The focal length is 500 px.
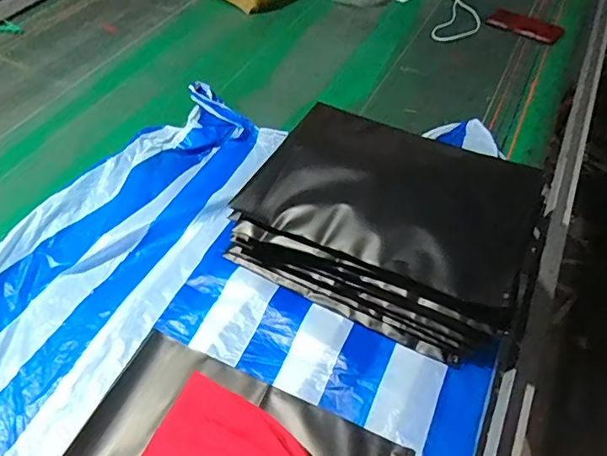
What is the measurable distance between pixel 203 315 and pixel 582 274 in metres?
1.554

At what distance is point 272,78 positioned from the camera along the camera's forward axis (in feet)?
3.293

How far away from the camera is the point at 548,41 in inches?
43.06

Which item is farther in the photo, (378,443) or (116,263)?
(116,263)

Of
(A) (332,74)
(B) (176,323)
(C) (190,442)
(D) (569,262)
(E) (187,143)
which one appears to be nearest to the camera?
(C) (190,442)

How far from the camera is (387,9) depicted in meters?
1.165

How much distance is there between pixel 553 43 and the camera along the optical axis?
1.089 meters

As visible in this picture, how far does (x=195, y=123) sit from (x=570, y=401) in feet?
4.501

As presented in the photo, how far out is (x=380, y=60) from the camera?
3.379 feet

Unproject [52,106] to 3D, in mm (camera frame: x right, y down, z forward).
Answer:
(-472, -228, 937)

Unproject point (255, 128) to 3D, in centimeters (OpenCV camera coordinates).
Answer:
(-8.4, -17.1, 86.0)

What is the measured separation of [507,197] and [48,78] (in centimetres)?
89.4

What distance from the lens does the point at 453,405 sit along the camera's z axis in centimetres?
58.8

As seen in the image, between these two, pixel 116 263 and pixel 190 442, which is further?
pixel 116 263

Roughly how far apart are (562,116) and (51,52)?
1049 mm

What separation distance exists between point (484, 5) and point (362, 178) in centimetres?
79.7

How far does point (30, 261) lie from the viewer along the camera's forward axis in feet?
2.204

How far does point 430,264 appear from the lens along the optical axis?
0.544 m

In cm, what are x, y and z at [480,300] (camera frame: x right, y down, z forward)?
(18.4, 7.5, 52.0)

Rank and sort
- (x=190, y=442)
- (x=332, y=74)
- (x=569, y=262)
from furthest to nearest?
(x=569, y=262) > (x=332, y=74) > (x=190, y=442)

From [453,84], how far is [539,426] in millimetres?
1029

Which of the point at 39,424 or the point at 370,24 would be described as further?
the point at 370,24

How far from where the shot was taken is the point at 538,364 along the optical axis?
1557 mm
